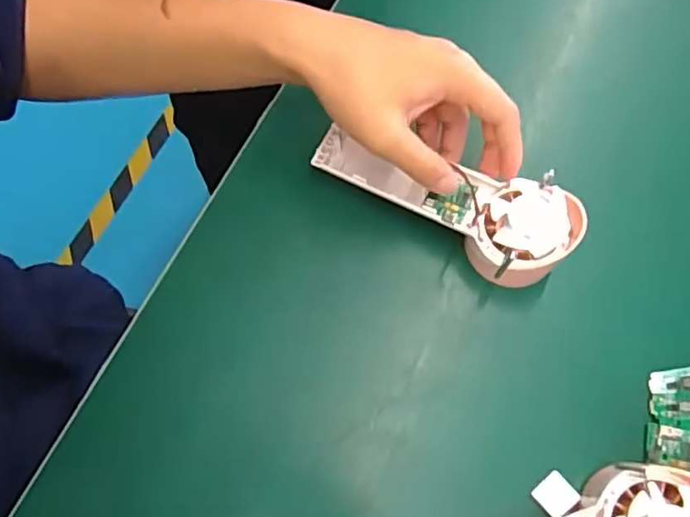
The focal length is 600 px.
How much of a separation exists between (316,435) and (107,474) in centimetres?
17.1

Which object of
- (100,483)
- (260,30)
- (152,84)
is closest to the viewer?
(260,30)

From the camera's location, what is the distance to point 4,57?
0.352m

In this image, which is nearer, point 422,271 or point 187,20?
point 187,20

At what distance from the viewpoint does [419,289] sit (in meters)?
0.426

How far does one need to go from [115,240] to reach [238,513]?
836 millimetres

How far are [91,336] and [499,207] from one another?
1.069ft

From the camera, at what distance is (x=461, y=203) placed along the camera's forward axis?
397 millimetres

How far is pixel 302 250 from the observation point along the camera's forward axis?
472mm

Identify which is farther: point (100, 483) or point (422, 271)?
point (100, 483)

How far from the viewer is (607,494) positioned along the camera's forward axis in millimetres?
322

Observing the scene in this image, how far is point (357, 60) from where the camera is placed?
0.345 meters

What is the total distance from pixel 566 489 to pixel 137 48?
365mm

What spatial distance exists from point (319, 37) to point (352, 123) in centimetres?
5.1

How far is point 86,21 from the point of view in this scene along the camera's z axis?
1.186ft

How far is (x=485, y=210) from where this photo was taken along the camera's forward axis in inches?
15.55

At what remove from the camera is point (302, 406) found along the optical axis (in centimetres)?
50.1

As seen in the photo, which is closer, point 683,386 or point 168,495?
point 683,386

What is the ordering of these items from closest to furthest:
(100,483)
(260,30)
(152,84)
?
1. (260,30)
2. (152,84)
3. (100,483)

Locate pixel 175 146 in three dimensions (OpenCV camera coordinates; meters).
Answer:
(-0.361, -0.234, 1.281)

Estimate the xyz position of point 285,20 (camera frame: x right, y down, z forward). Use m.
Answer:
(-0.035, -0.136, 0.351)

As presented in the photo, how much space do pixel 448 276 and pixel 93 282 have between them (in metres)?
0.324

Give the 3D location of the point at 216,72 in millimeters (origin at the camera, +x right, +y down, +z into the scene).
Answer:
(-79, -113, 373)
